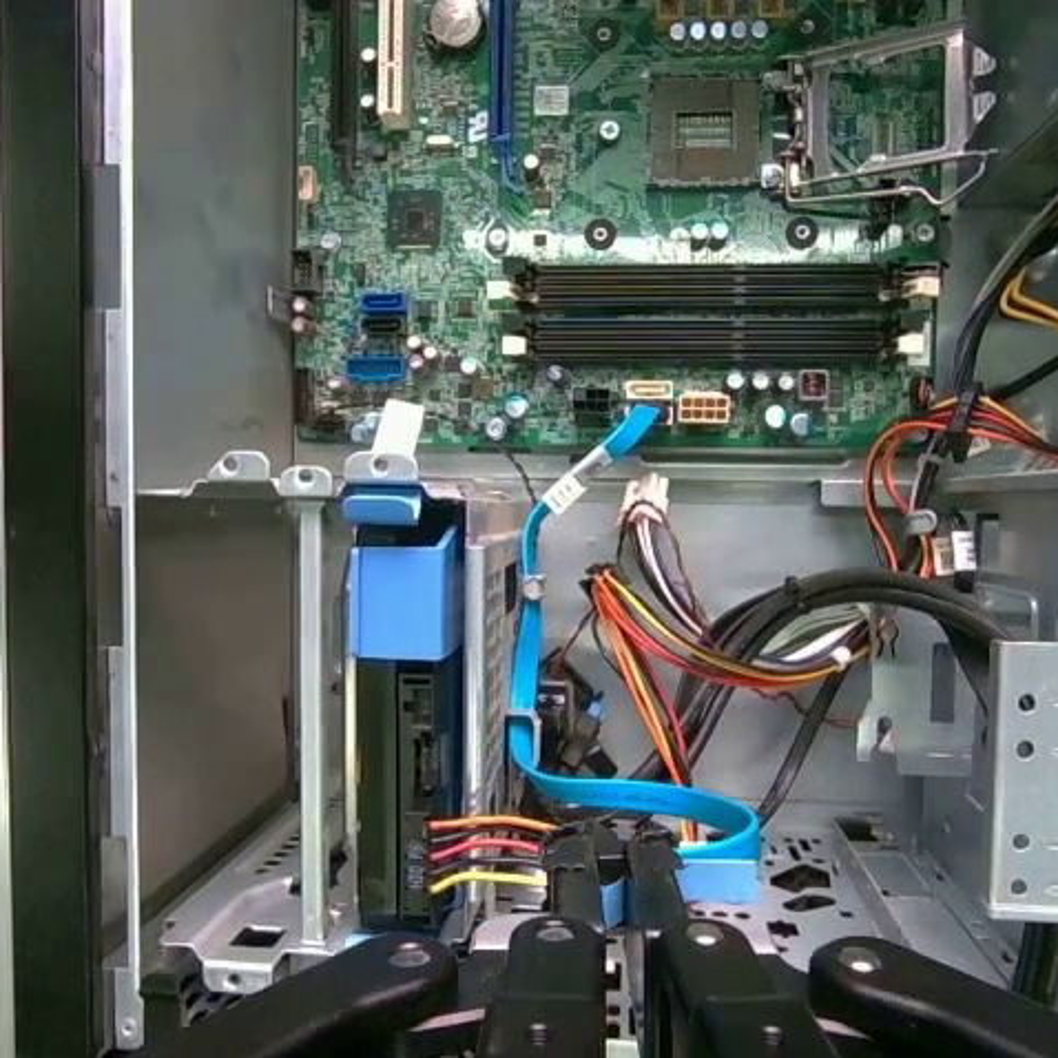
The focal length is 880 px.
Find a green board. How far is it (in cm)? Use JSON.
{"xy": [598, 65], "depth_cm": 33.3}
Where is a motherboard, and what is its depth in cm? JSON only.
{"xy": [550, 231], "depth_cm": 33.7}
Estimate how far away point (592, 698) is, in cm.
35.0
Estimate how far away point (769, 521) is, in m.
0.344
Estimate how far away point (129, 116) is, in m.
0.196
